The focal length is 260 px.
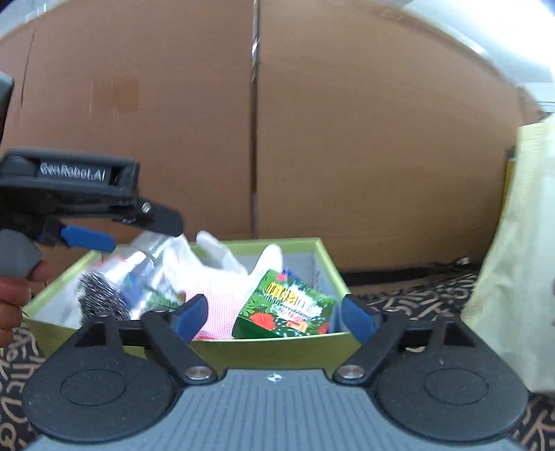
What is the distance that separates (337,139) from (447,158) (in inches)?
9.28

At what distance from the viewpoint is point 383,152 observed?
13.99 inches

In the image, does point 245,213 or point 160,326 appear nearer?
point 160,326

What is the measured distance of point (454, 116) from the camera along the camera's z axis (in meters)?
0.361

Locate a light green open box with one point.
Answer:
(329,277)

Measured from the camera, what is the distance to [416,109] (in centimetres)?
34.5

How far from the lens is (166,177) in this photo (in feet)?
1.016

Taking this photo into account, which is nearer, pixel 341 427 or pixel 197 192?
pixel 341 427

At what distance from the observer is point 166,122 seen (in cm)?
28.8

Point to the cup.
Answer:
[146,264]

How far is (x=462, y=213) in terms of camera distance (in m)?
0.425

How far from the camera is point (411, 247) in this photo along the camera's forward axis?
41.9 centimetres

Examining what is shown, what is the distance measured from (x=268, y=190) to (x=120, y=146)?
0.211m

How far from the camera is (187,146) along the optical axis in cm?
30.4

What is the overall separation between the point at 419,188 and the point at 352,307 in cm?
37.2

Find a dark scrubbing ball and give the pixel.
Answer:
(101, 295)

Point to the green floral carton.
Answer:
(284, 311)

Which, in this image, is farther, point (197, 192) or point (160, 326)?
point (197, 192)

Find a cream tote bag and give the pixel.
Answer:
(520, 264)

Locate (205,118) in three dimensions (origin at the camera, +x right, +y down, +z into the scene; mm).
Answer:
(-87, -148, 298)

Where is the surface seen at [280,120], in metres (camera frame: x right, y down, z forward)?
(0.010, -0.149, 0.316)

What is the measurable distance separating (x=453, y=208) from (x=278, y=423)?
52.2 centimetres
